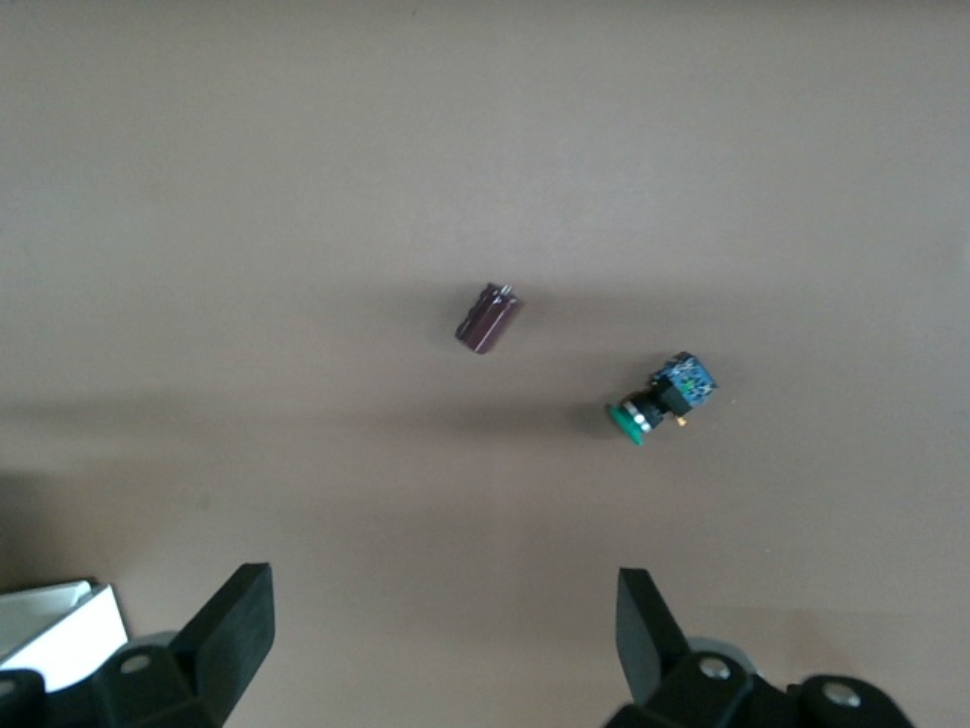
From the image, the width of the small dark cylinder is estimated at 3 cm.
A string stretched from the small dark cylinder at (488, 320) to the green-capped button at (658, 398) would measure 15 cm.
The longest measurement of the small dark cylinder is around 6 cm.
